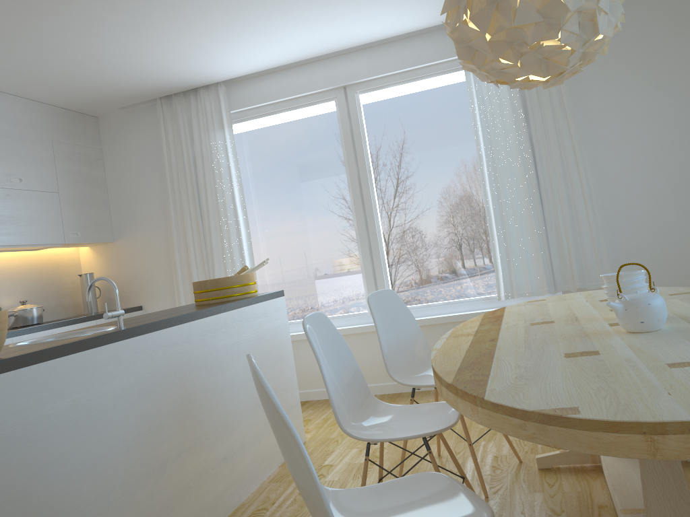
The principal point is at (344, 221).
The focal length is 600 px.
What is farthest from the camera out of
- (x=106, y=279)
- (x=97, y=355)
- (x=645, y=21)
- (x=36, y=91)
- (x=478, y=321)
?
(x=36, y=91)

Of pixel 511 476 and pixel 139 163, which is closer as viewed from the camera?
pixel 511 476

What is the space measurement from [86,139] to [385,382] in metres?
3.32

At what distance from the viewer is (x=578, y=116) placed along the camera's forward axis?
14.0 feet

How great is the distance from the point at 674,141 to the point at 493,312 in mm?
2225

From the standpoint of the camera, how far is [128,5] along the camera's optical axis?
3399 millimetres

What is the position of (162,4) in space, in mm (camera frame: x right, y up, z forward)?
(-1056, 1256, 3456)

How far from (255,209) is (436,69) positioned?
188cm

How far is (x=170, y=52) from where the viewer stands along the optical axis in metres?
4.18

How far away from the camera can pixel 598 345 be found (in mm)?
1732

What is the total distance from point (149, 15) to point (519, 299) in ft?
10.4

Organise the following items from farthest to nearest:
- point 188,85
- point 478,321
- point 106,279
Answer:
point 188,85, point 478,321, point 106,279

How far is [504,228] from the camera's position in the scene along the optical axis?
4.35m

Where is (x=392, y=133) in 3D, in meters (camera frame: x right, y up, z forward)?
(0.38, 0.69, 4.74)

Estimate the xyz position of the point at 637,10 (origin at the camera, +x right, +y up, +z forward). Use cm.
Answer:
(204, 147, 416)

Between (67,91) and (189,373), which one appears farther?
(67,91)

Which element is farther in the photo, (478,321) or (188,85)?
(188,85)

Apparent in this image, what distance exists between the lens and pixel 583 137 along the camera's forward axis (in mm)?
4247

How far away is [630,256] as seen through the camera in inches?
163

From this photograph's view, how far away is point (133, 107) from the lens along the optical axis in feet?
17.5

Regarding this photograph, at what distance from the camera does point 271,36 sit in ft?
13.7

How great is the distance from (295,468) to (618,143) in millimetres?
3704

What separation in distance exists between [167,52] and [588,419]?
3833 millimetres
